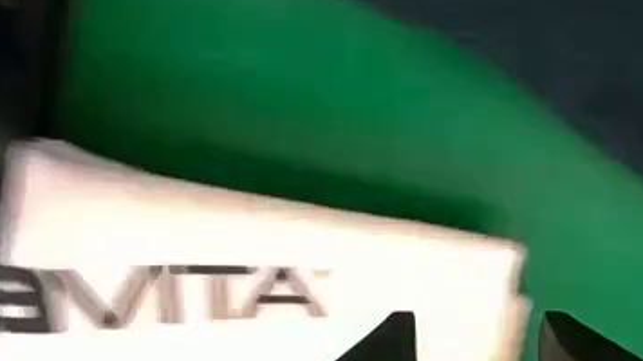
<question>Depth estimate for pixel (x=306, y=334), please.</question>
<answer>Depth: 18.3 cm.</answer>
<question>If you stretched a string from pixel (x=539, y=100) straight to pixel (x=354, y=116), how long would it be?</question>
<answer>I'd say 5.9 cm.</answer>
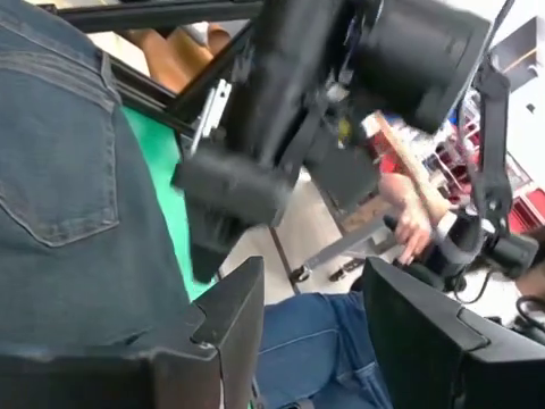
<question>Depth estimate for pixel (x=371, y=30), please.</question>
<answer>Depth: 17.1 cm.</answer>
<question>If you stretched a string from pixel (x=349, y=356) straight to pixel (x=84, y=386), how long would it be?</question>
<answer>I'd say 85.0 cm.</answer>
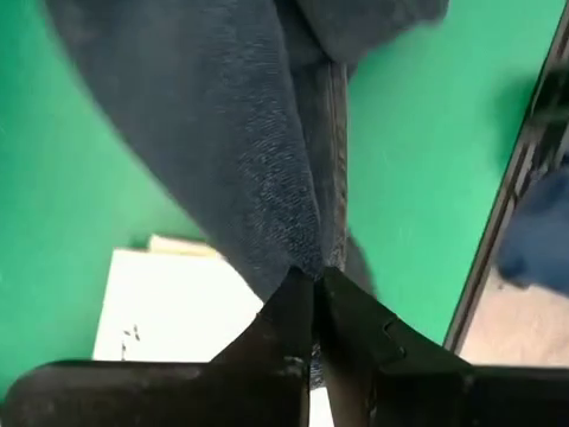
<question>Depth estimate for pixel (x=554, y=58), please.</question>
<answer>Depth: 36.3 cm.</answer>
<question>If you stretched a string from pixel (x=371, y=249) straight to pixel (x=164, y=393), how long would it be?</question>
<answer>I'd say 36.1 cm.</answer>
